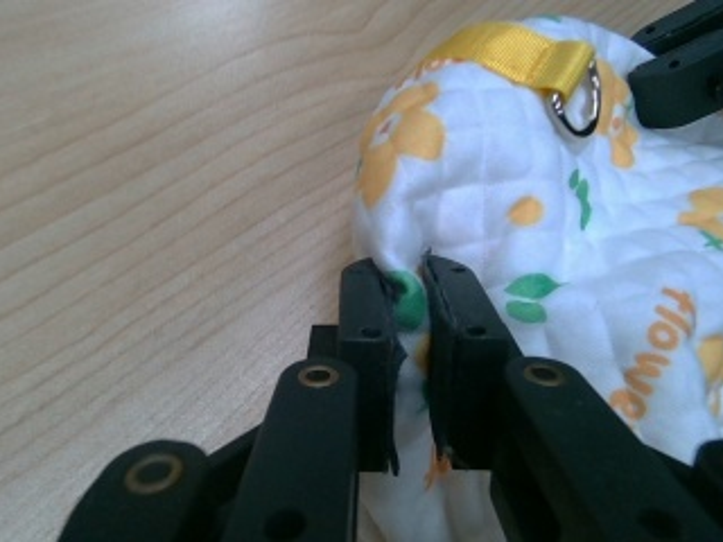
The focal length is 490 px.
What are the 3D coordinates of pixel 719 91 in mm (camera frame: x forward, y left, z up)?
(125, -91, 46)

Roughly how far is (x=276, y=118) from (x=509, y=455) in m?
0.131

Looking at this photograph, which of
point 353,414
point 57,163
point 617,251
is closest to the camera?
point 353,414

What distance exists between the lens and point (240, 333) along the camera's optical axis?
0.128m

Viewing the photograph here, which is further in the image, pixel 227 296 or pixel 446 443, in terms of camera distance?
pixel 227 296

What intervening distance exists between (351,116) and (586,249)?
0.103 m

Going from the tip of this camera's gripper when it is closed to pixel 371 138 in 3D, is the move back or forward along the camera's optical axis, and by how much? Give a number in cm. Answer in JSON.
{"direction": "back", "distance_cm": 2.1}

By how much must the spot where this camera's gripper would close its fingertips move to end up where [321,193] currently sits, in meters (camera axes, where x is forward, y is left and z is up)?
(0.039, 0.020, 0.032)

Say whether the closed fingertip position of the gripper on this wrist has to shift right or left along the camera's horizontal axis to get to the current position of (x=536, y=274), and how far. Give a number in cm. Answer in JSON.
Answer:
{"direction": "right", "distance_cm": 2.3}

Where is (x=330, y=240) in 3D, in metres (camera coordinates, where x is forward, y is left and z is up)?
(0.145, 0.009, 0.009)

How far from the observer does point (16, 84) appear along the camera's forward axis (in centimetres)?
15.1

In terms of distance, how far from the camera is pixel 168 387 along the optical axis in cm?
11.9

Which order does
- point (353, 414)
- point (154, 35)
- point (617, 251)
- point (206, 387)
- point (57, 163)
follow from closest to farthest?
point (353, 414), point (617, 251), point (206, 387), point (57, 163), point (154, 35)

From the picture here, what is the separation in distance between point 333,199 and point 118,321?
70mm

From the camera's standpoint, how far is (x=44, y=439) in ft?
0.356

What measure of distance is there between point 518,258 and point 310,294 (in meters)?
0.066

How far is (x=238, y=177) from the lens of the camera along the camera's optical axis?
5.89 inches

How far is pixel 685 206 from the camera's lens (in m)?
0.107

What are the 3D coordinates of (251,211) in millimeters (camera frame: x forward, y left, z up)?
(145, 33, 18)

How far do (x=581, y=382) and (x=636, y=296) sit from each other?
27 mm

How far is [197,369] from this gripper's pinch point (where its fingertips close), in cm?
5.2

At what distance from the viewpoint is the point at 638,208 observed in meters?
0.104

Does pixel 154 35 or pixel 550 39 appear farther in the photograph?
pixel 154 35

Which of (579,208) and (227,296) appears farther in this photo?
(227,296)

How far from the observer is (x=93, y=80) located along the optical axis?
157 mm

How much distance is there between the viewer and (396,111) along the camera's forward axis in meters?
0.091

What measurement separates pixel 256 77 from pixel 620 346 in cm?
14.4
